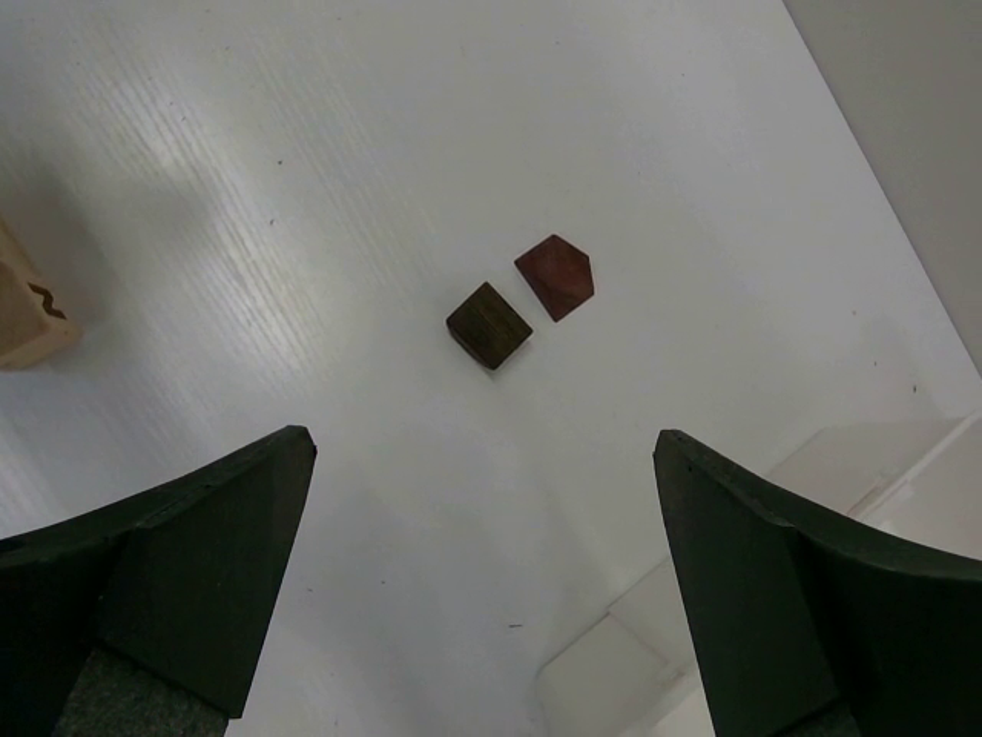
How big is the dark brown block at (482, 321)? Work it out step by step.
Physical size ≈ 3.5 cm
Opposite edges: (464, 303), (512, 352)
Size in pixels = √((512 − 464)² + (352 − 303)²) = 69 px
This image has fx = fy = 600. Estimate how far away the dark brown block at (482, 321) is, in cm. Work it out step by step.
Depth = focal length × physical size / size in pixels = 600 × 3.5 / 69 = 30.4 cm
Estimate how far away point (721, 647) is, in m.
0.103
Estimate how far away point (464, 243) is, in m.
0.320
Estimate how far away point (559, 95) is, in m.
0.340
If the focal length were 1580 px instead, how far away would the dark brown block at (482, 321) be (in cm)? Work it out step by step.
Depth = focal length × physical size / size in pixels = 1580 × 3.5 / 69 = 80.1 cm
